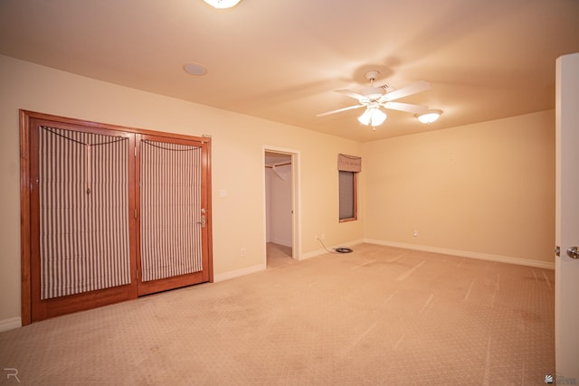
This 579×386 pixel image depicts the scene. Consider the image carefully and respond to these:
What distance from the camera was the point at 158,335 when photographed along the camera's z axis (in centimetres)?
213

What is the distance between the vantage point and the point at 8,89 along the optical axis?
2.21m

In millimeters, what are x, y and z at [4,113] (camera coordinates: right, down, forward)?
(-2642, -739, 2189)

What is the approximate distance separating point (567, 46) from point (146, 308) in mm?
4767

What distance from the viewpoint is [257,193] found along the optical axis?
13.1 ft

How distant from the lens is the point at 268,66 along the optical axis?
2348 millimetres

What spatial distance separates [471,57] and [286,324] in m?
3.08

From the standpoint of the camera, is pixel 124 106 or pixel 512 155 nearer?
pixel 124 106

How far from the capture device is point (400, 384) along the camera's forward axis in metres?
1.57

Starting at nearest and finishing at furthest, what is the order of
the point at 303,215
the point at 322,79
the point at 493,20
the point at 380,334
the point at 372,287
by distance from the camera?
the point at 493,20, the point at 380,334, the point at 322,79, the point at 372,287, the point at 303,215

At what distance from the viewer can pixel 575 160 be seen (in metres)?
1.36

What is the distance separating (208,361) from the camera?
1.81 metres

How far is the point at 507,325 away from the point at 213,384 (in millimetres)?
2650

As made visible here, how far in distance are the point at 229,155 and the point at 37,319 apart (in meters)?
2.75

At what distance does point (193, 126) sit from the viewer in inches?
130

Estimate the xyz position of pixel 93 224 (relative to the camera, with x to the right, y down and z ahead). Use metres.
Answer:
(-2.18, 0.35, 2.62)

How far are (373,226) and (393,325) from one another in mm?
3938

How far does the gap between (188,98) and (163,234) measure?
6.03 feet

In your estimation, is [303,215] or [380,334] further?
[303,215]

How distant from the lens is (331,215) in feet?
17.4

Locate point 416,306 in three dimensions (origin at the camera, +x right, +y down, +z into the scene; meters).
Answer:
(1.42, 1.27, 2.63)

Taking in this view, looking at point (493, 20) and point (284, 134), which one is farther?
point (284, 134)

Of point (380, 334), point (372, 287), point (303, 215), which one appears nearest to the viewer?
point (380, 334)
